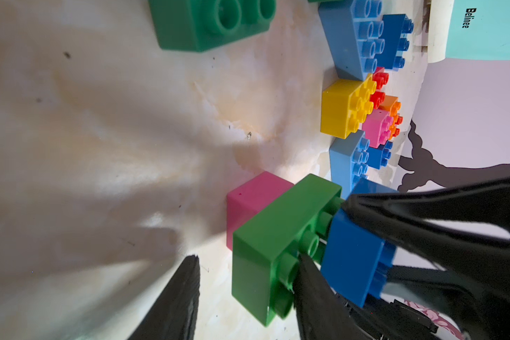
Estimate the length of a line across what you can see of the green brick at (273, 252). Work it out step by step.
Physical size ≈ 6.4 cm
Endpoints: (242, 305), (318, 177)
Size in pixels = √((318 − 242)² + (305 − 177)²) = 149 px
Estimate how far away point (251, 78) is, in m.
0.105
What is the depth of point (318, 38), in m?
0.143
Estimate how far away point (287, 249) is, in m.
0.085
